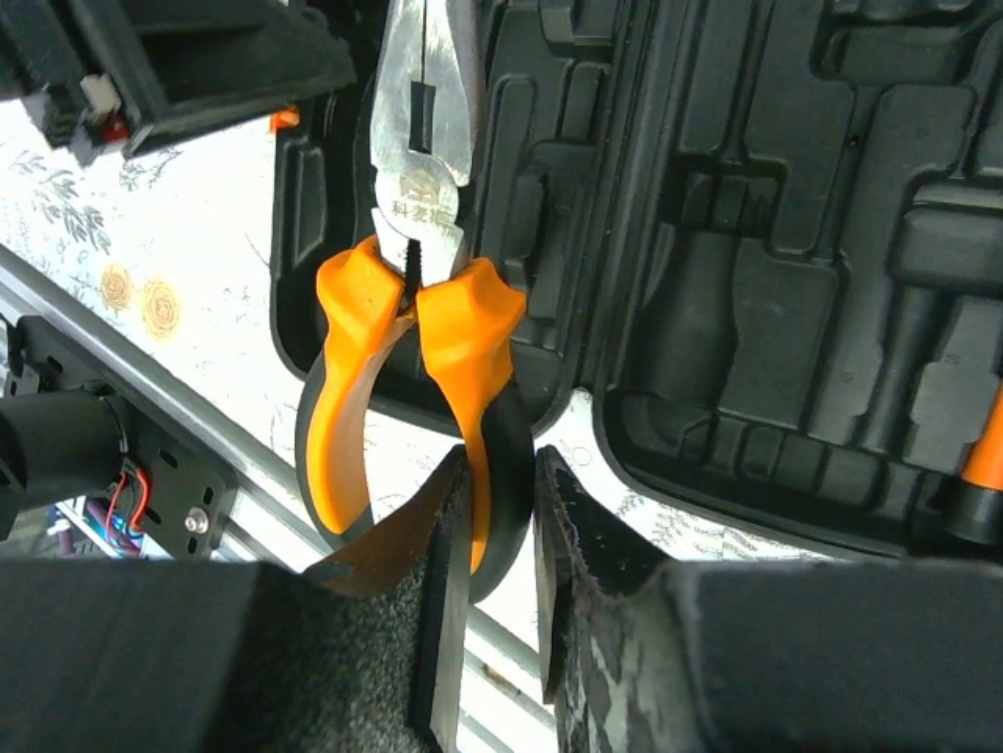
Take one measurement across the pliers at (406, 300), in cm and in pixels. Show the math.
Real size ≈ 4.0 cm
Edge pixels: (320, 300), (524, 300)
Size in the image = 524 - 320 = 204 px
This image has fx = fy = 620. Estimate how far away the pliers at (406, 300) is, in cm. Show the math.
Distance = focal length × real size / size in the image = 620 × 4.0 / 204 = 12.2 cm
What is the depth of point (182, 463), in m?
0.34
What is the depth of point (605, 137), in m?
0.21
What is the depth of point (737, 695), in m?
0.03
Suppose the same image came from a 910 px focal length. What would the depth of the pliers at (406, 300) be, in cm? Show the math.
Distance = focal length × real size / size in the image = 910 × 4.0 / 204 = 17.8 cm
